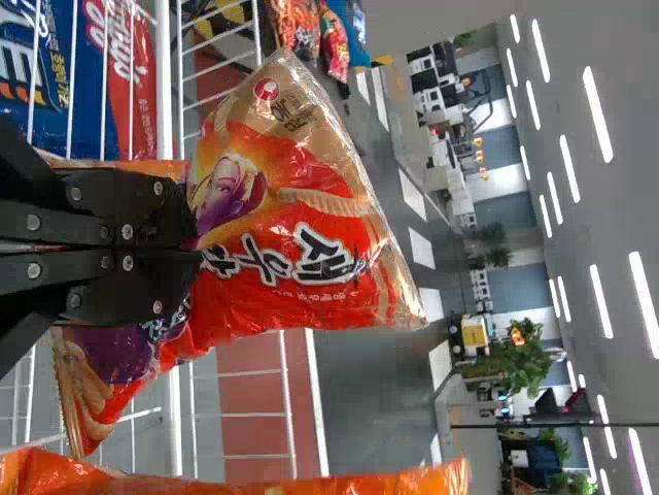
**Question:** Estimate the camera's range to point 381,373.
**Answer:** I'd estimate 3.922 m.

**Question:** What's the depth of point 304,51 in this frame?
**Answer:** 1.079 m.

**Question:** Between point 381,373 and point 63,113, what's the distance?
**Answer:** approx 3.916 m

